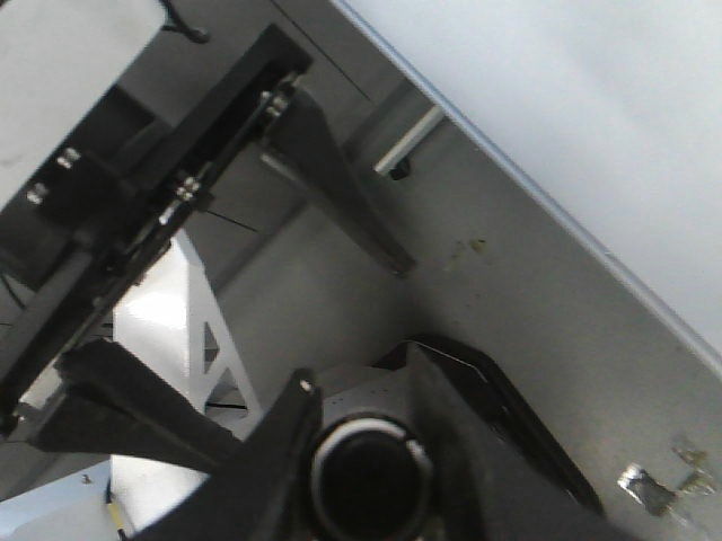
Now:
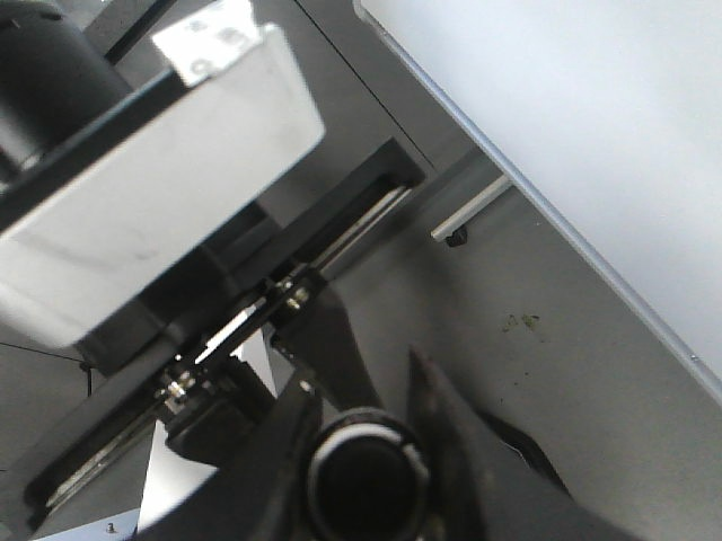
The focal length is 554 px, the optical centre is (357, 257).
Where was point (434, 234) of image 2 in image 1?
[378, 168]
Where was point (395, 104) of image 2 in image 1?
[322, 36]
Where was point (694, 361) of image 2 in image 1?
[613, 258]
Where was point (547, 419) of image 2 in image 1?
[499, 336]
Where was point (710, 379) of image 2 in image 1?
[629, 273]
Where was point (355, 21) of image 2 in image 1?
out of view
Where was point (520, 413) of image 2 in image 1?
[474, 333]
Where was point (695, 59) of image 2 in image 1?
out of view
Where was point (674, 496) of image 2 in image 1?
[619, 391]
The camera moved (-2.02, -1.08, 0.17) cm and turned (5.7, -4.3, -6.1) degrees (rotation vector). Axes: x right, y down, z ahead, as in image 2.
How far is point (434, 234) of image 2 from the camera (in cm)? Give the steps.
Same point in image 1: (378, 168)
Lens distortion: small
Corrected for the turn = (378, 168) rotated by (-5.7, 4.3, 6.1) degrees = (426, 228)
Disparity in x = 426 − 434 = -8 px, too small to triangulate
Depth ≈ 120.7 cm
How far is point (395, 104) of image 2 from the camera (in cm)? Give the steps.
Same point in image 1: (322, 36)
Lens distortion: small
Corrected for the turn = (322, 36) rotated by (-5.7, 4.3, 6.1) degrees = (384, 97)
Disparity in x = 384 − 395 = -11 px
Pixels from centre = 384 − 357 = 27 px
Depth = (focal length × move right − pixels from centre × move ahead) / disparity = (554 × (-2.02) − 27 × 0.17) / (-11) = (-1119.08 − 4.59) / (-11) = -1123.67 / (-11) = 102.2 cm
